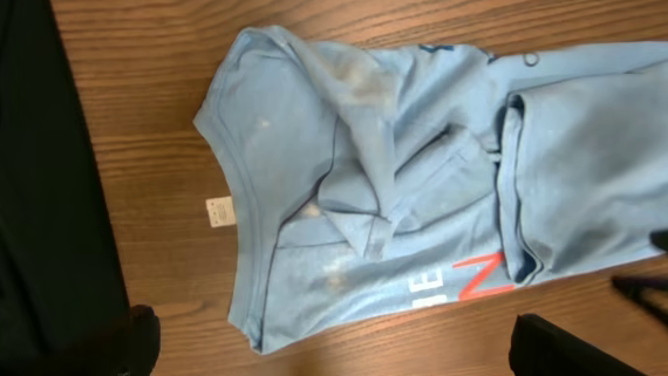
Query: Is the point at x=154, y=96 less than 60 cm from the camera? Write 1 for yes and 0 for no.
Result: 1
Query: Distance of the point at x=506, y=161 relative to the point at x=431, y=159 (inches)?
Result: 3.3
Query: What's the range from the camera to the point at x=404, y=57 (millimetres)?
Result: 311
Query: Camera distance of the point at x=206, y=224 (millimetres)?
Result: 343
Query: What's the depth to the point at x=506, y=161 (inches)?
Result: 13.5
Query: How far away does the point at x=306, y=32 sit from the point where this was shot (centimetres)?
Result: 30.8
